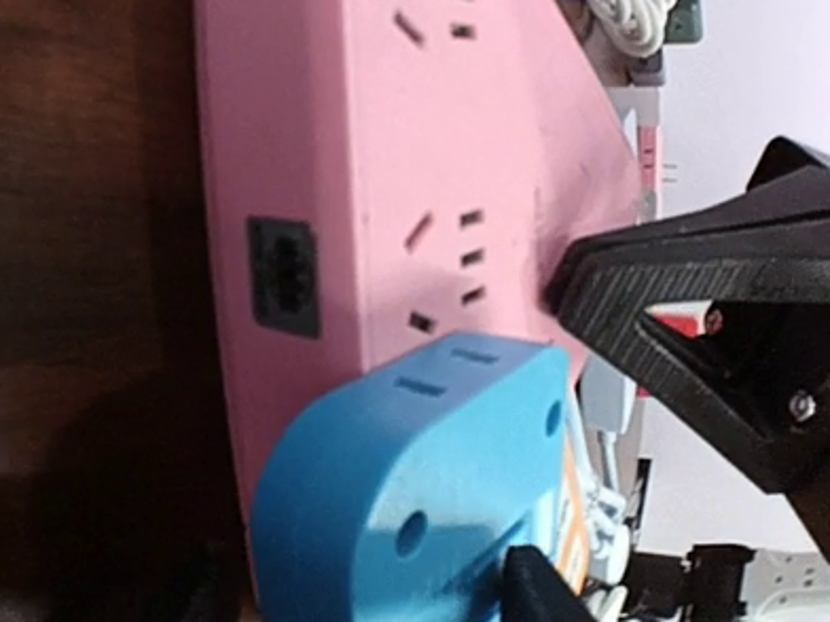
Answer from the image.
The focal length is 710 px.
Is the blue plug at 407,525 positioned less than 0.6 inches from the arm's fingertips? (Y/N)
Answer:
N
